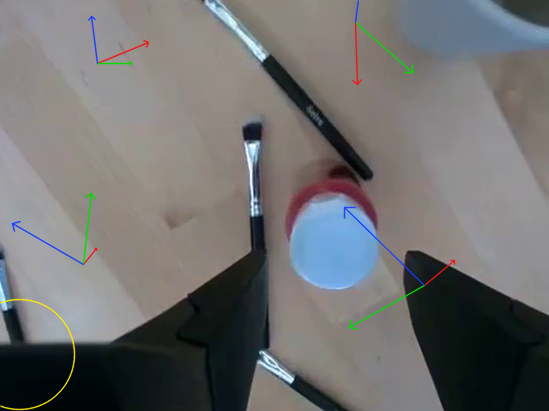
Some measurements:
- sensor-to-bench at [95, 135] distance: 21.7cm
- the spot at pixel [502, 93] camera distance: 18.7cm
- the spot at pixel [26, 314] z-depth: 24.9cm
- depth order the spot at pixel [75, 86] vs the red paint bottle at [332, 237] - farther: The spot at pixel [75, 86]
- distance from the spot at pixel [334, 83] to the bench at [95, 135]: 13.4cm
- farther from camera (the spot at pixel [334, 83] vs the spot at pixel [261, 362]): The spot at pixel [261, 362]
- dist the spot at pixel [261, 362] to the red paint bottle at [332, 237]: 14.9cm
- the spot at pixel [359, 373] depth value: 23.1cm
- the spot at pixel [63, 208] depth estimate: 23.0cm
